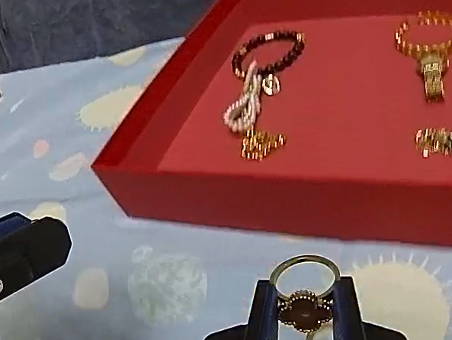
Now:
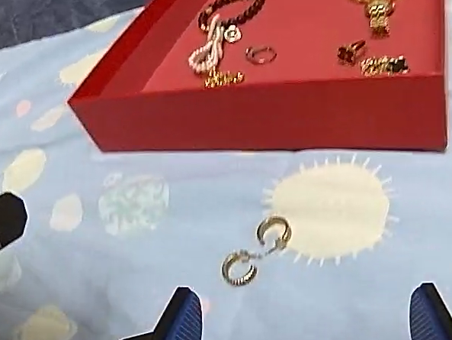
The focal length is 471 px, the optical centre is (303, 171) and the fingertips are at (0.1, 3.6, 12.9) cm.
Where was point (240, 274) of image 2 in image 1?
out of view
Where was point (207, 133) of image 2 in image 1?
[249, 216]
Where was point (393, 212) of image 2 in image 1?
out of view
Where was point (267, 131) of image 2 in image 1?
[315, 217]
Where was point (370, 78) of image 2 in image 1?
[430, 166]
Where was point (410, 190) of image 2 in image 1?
out of view
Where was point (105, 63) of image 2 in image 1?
[131, 120]
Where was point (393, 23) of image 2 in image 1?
[448, 85]
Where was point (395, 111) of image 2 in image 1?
out of view
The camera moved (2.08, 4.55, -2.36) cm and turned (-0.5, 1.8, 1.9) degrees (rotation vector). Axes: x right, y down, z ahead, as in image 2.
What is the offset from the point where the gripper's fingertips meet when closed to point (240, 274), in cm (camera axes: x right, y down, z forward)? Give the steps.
Match in image 1: out of view, so can't triangulate
Estimated depth ≈ 22.3 cm
Right of the camera = (x − centre x) × depth ÷ focal length = (240 − 303) × 22.3 ÷ 471 = -3.0 cm
Down from the camera = (y − centre y) × depth ÷ focal length = (274 − 171) × 22.3 ÷ 471 = 4.9 cm
Offset = (right, down, depth) − fingertips = (-3.0, 4.9, 22.3) − (0.1, 3.6, 12.9) = (-3.1, 1.3, 9.4) cm
Is that point where the fingertips would close? no
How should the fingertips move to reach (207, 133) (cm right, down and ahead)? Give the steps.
Match in image 1: (249, 216)
Lens distortion: small
Without the rotation = (249, 216) rotated by (0.5, -1.8, -1.9) degrees = (235, 214)
Disparity in y = 214 − 133 = 81 px
Pixels from centre = 214 − 171 = 43 px
Depth = (focal length × move down − pixels from centre × move ahead) ÷ disparity = (471 × 4.55 − 43 × (-2.36)) ÷ 81 = (2143.05 − (-101.48)) ÷ 81 = 2244.53 ÷ 81 = 27.7 cm
Right of the camera = (x − centre x) × depth ÷ focal length = (207 − 303) × 27.7 ÷ 471 = -5.6 cm
Down from the camera = (y − centre y) × depth ÷ focal length = (133 − 171) × 27.7 ÷ 471 = -2.2 cm
Offset = (right, down, depth) − fingertips = (-5.6, -2.2, 27.7) − (0.1, 3.6, 12.9) = (-5.7, -5.8, 14.8) cm
Is that point where the fingertips would close? no
